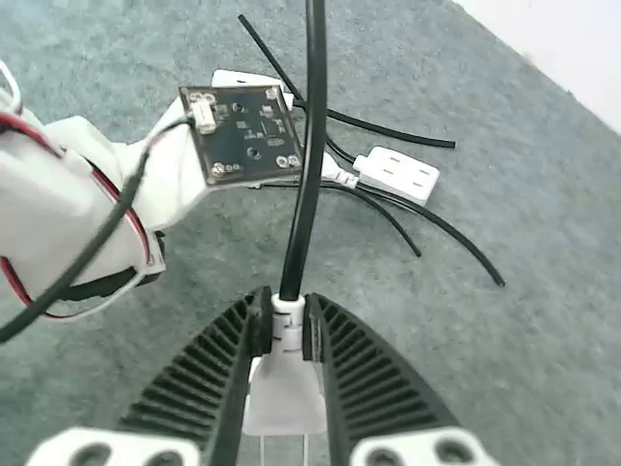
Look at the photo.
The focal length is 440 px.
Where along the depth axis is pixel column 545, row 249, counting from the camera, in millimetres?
332 millimetres
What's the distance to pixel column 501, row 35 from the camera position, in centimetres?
43.5 centimetres
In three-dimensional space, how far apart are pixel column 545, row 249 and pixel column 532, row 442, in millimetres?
136 millimetres
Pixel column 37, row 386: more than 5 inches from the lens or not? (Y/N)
Y
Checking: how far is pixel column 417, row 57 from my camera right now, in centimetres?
39.7 centimetres
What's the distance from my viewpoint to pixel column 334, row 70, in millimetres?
376 millimetres
